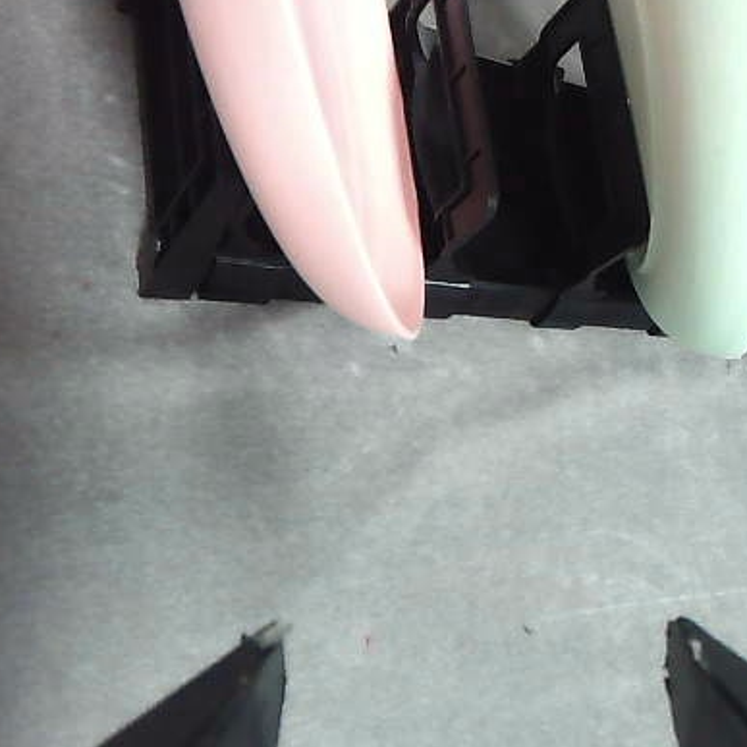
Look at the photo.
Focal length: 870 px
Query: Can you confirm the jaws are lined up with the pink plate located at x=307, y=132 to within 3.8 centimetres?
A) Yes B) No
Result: B
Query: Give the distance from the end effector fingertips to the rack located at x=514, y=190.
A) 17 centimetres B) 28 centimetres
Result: B
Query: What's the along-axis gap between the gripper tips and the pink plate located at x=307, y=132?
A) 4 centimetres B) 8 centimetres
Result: B
